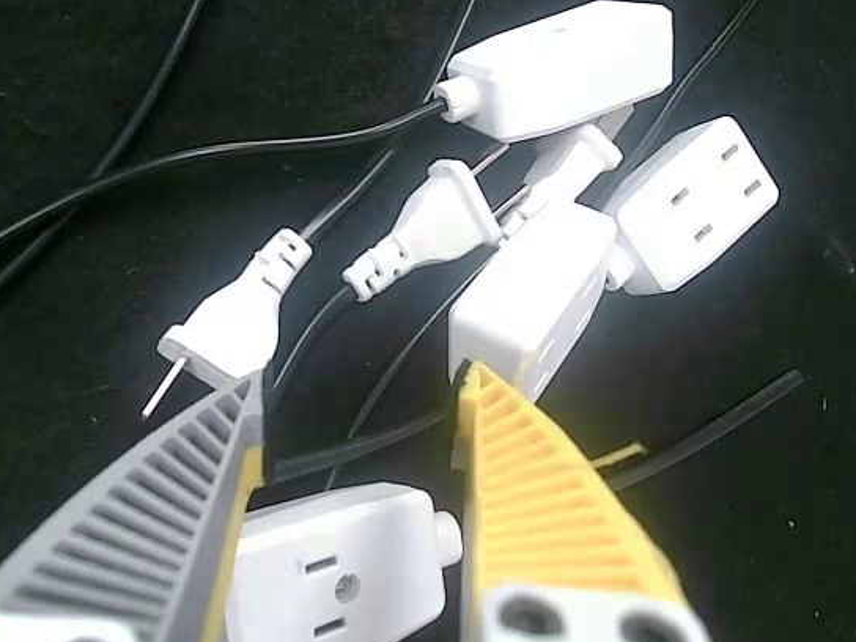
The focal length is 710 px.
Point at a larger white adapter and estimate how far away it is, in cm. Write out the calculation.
Pixel: (551, 74)
Edges: (449, 108), (673, 34)
Apparent span = √((673 − 449)² + (108 − 34)²) = 236 px
True span ≈ 5.7 cm
Depth = focal length × true span / apparent span = 710 × 5.7 / 236 = 17.1 cm
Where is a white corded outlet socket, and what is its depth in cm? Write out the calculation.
Pixel: (704, 188)
Edges: (641, 167), (717, 258)
Apparent span = √((717 − 641)² + (258 − 167)²) = 119 px
True span ≈ 3.1 cm
Depth = focal length × true span / apparent span = 710 × 3.1 / 119 = 18.5 cm
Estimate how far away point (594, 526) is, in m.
0.090
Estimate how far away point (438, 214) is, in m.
0.170
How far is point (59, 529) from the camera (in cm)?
8.8
